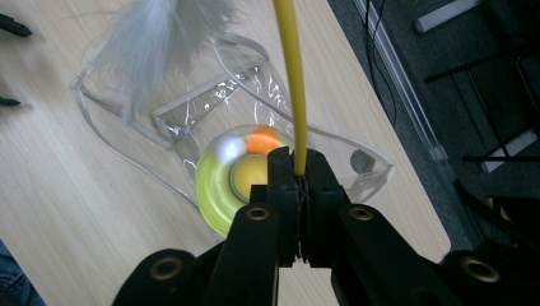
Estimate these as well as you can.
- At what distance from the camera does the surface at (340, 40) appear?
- The surface at (340, 40) lies at roughly 485 mm from the camera.
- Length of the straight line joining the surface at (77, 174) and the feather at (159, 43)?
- In the real scene, the surface at (77, 174) and the feather at (159, 43) are separated by 219 mm, point to point.
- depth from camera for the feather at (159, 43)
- The estimated depth of the feather at (159, 43) from the camera is 407 mm.
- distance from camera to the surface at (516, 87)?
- The camera is separated from the surface at (516, 87) by 1374 mm.
